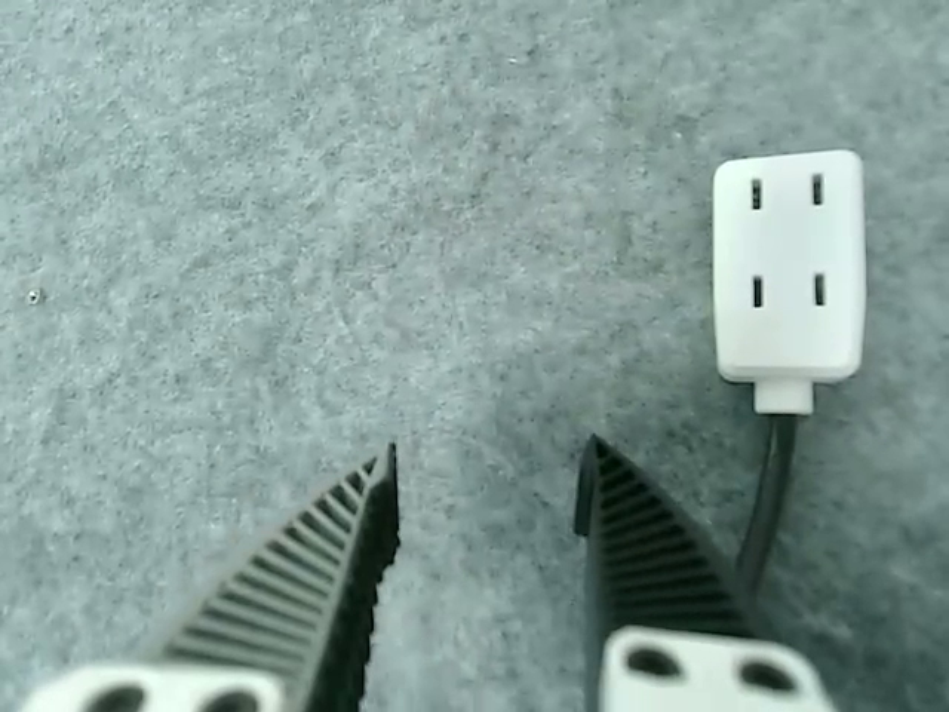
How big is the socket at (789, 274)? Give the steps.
Actual size ≈ 5.6 cm
Edges: (786, 154), (793, 412)
Size in pixels = sqrt((793 - 786)^2 + (412 - 154)^2) = 258 px
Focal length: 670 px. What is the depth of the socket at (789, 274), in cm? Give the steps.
Depth = focal length * actual size / size in pixels = 670 * 5.6 / 258 = 14.5 cm
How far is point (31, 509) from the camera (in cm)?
20.0
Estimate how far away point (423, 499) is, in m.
0.170
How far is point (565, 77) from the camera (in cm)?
19.9
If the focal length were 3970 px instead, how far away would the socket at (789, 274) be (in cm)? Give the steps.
Depth = focal length * actual size / size in pixels = 3970 * 5.6 / 258 = 86.2 cm
